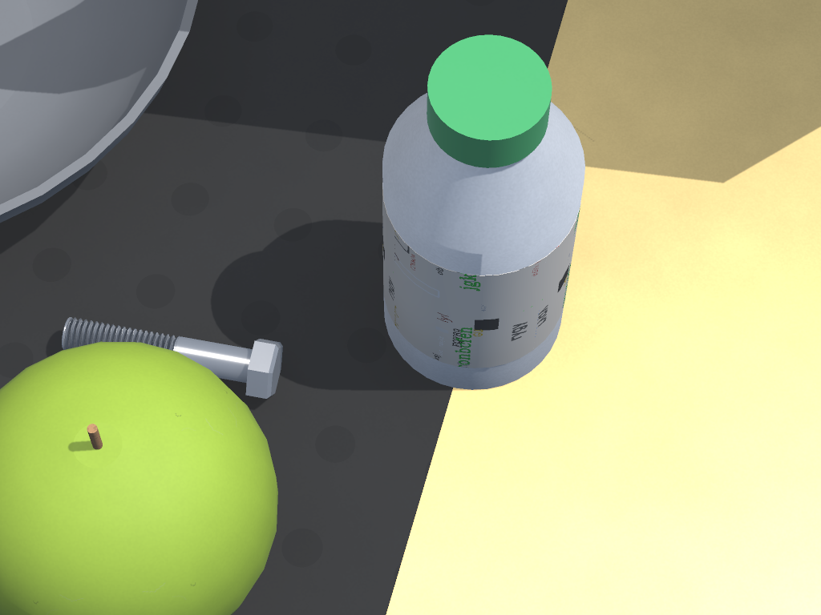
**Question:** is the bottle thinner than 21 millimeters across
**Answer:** no

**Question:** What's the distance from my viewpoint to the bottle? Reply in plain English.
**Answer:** 518 millimeters from the camera.

